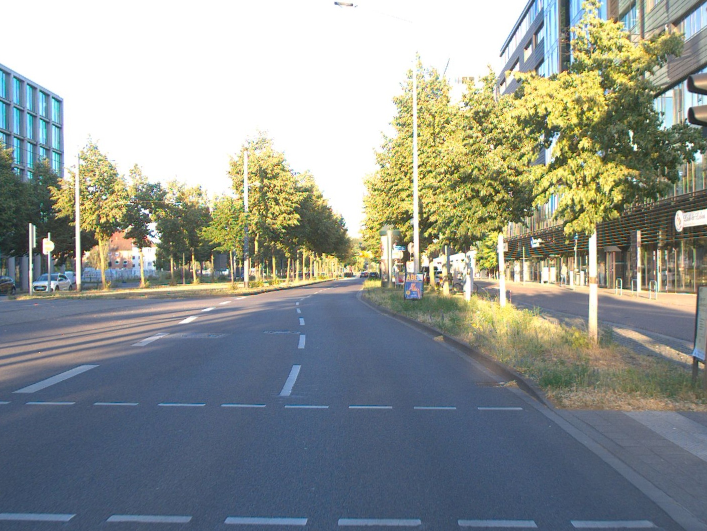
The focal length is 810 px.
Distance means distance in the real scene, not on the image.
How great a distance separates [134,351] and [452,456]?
9.41m

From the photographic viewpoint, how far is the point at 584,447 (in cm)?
687

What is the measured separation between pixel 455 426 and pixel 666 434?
1.98 meters

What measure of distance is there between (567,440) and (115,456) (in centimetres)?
384

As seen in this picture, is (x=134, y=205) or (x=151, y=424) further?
(x=134, y=205)

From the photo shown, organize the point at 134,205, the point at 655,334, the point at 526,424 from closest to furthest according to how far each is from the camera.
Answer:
the point at 526,424 < the point at 655,334 < the point at 134,205

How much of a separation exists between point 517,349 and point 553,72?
4.38 metres

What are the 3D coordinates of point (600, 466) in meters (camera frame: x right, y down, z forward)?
(1.95, 1.51, 6.32)

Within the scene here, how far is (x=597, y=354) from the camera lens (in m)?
12.4

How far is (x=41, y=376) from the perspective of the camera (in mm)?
11262

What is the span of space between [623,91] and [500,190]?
27.3ft

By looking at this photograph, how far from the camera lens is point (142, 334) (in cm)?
1840

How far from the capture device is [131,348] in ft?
49.8

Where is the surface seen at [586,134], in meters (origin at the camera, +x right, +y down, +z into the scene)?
(3.83, -2.05, 13.14)

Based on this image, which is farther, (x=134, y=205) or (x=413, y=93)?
(x=134, y=205)

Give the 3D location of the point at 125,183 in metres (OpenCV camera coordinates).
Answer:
(-16.36, -5.60, 58.80)

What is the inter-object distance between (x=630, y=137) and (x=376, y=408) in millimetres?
5349

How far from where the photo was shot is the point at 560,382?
31.4 feet

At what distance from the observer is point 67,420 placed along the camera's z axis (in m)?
8.28

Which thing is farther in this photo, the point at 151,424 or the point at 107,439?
the point at 151,424

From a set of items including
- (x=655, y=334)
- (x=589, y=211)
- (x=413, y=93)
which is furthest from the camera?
(x=413, y=93)

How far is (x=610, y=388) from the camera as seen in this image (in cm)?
926

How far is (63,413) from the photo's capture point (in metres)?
8.55
